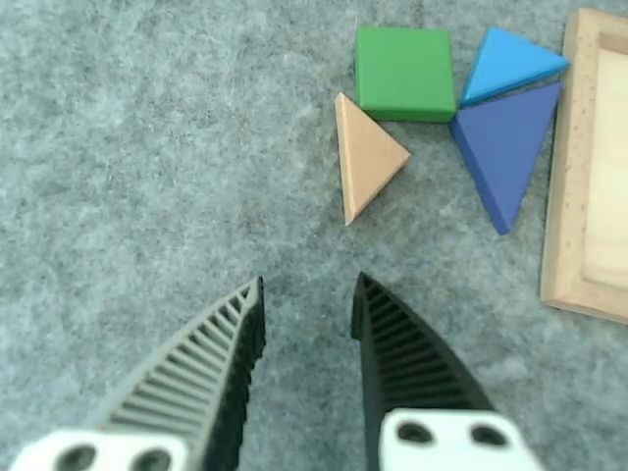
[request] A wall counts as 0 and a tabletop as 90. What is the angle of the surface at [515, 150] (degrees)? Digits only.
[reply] 89
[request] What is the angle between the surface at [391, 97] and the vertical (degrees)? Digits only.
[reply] 88
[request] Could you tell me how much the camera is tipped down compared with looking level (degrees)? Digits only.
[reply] 75
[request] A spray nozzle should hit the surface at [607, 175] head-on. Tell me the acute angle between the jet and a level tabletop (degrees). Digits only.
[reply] 89
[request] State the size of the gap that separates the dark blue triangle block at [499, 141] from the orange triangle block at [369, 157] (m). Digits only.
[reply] 0.02
